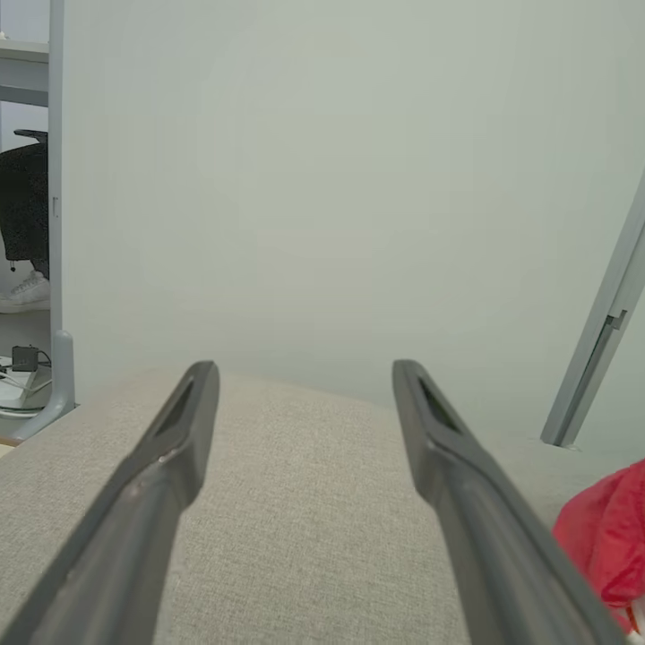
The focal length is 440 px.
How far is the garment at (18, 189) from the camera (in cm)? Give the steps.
True size ≈ 36.1 cm
Edges: (17, 147), (20, 259)
Size in pixels = sqrt((20 - 17)^2 + (259 - 147)^2) = 112 px
Distance from the camera = focal length * true size / size in pixels = 440 * 36.1 / 112 = 141.8 cm
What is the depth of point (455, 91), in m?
0.656
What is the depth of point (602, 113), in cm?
63.6
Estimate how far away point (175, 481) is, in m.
0.073
